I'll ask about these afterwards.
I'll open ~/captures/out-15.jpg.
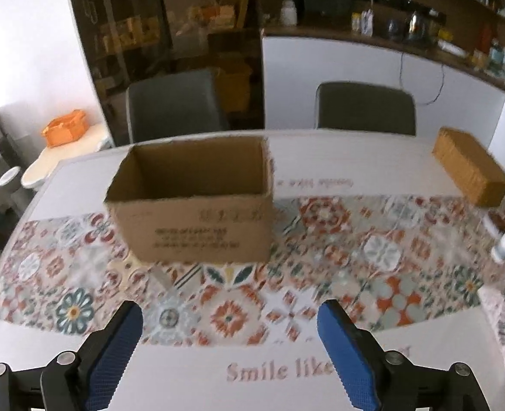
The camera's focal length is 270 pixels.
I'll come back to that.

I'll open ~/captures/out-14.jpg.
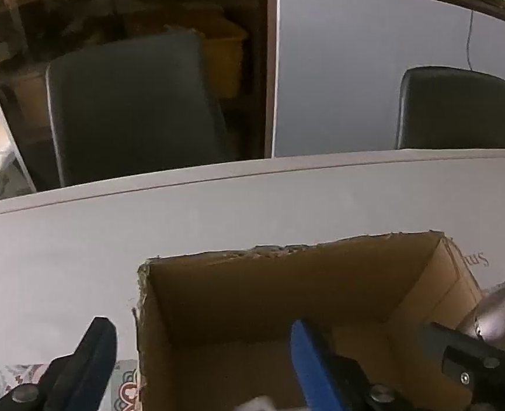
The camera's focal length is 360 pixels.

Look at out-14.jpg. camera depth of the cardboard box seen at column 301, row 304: 29.0 centimetres
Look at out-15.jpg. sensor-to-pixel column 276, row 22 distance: 108.8 centimetres
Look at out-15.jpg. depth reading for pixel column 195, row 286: 40.2 centimetres
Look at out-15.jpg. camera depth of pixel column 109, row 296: 38.6 centimetres
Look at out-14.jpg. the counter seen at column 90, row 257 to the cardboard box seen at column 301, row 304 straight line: 27.9 centimetres
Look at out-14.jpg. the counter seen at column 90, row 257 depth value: 42.0 centimetres
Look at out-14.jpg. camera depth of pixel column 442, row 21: 88.5 centimetres
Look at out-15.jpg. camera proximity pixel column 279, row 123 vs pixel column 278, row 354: Pixel column 278, row 354
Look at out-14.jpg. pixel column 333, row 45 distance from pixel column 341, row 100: 18.1 centimetres
